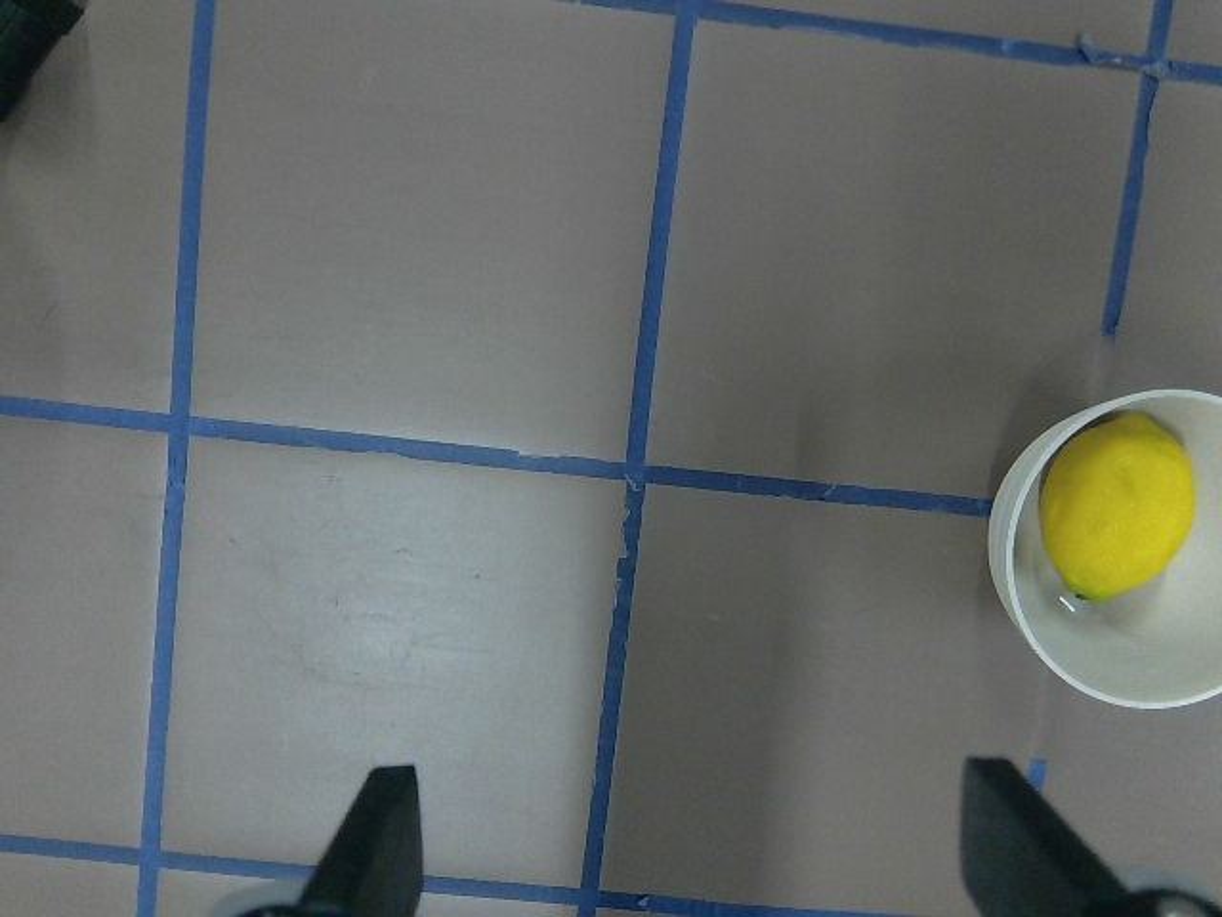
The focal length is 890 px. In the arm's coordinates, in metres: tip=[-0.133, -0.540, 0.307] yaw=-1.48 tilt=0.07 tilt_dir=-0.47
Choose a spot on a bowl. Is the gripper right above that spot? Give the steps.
Bowl: at (1079, 665)
Spot straight below the gripper: (621, 540)
Error right in the image ≈ 0.223 m
Error up in the image ≈ -0.062 m
Image right, in the arm's axes = (cos(yaw), sin(yaw)) = (cos(-1.48), sin(-1.48)) = (0.091, -0.996)
Image up, in the arm's axes = (-sin(yaw), cos(yaw)) = (0.996, 0.091)
Move = error right × image right + error up × image up = 0.223 × (0.091, -0.996) + (-0.062) × (0.996, 0.091) = (-0.041, -0.228) m
Target = tip + move = (-0.133, -0.540) + (-0.041, -0.228) = (-0.174, -0.768) m
Distance to move = √((-0.041)² + (-0.228)²) = 0.232 m
Lined up (within 0.02 m)? 0.232 ≥ 0.02, so no
